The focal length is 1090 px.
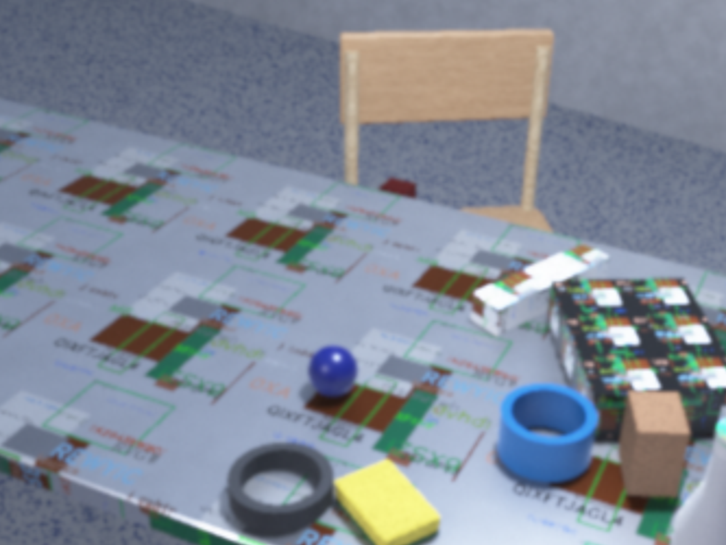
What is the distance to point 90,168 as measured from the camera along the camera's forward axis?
163.7 centimetres

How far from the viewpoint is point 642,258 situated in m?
1.431

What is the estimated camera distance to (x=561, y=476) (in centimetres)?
105.2

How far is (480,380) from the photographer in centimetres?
119.6

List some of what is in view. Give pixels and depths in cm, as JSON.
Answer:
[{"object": "box", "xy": [642, 349], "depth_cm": 115.1}, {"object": "sponge", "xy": [386, 509], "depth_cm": 98.9}]

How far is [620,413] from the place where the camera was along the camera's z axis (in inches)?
43.13

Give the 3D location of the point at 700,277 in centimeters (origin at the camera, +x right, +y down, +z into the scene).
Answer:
(44.2, 0.7, 138.9)

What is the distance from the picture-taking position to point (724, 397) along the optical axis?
109.2cm

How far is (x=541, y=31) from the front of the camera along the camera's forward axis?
6.948 ft

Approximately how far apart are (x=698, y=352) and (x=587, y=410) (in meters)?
0.166

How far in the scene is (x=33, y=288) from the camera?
1352mm

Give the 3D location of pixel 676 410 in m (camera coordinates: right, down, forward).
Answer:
(0.302, 0.133, 1.022)

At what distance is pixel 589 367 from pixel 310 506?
331mm
